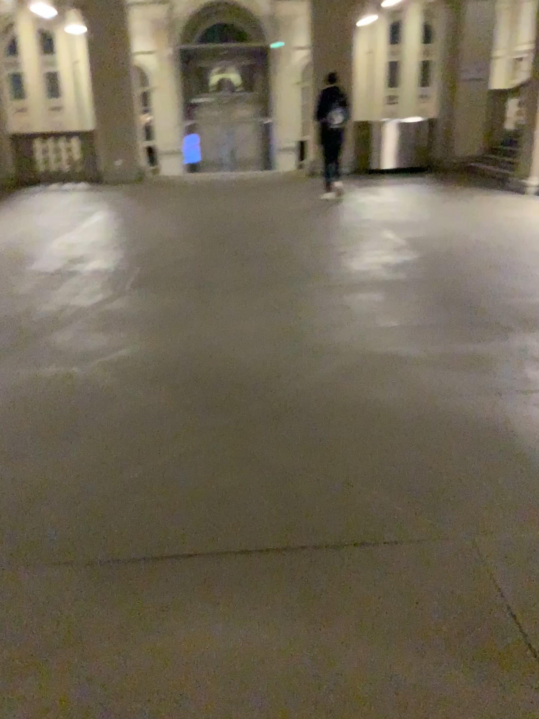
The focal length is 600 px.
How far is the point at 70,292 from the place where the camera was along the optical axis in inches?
189

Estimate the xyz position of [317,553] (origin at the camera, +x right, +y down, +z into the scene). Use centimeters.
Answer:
(15, 64, 191)

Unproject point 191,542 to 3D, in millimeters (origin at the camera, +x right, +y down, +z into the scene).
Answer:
(-252, 620, 1963)

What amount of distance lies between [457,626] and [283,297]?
3078 mm

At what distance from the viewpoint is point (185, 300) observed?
445 cm

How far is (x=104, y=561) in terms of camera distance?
1.88 meters

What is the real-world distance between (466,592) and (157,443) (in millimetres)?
1359

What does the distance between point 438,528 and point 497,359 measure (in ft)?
5.14

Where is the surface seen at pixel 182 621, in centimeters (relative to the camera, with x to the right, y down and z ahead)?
(-24, 74, 166)

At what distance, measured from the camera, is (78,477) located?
91.7 inches

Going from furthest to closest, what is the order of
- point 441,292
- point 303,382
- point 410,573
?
point 441,292 > point 303,382 > point 410,573

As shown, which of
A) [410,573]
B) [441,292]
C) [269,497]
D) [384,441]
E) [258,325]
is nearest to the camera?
[410,573]

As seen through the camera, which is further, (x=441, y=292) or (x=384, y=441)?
(x=441, y=292)

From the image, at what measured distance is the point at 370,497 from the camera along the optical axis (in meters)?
2.17

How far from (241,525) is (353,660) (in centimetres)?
63

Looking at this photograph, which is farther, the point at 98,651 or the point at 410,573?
the point at 410,573

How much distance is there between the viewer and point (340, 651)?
1.55 meters

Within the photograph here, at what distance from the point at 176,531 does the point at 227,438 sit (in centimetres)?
63

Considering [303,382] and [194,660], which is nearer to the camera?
[194,660]

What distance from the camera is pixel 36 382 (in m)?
3.19

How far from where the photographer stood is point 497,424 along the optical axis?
2.64 m

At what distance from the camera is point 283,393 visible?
9.72ft

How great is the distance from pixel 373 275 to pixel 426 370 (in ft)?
6.37
